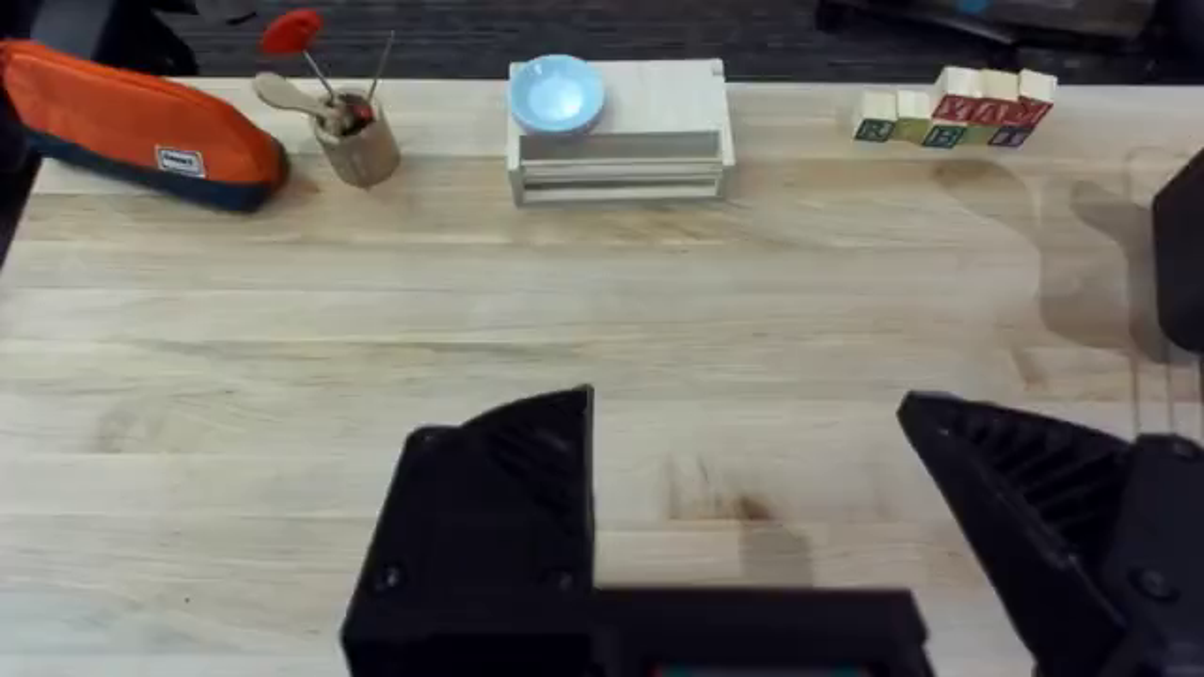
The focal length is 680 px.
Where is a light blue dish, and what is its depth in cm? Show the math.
Pixel: (557, 93)
Edge pixels: (508, 94), (604, 94)
Size in pixels = 604 - 508 = 96 px
Actual size ≈ 7.9 cm
Distance = focal length · actual size / size in pixels = 680 · 7.9 / 96 = 56.0 cm
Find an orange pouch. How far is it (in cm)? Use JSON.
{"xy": [123, 123], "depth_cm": 55.2}
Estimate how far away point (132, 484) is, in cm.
50.8
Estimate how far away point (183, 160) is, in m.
0.566
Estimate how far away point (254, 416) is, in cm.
52.8
